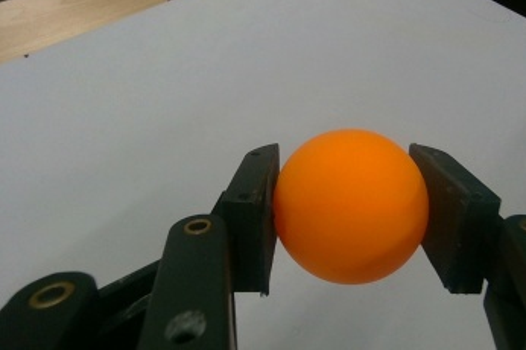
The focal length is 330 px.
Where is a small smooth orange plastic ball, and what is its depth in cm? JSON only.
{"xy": [351, 200], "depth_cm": 7.8}
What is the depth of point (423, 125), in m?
0.25
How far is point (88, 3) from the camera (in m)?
0.29
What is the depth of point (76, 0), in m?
0.29
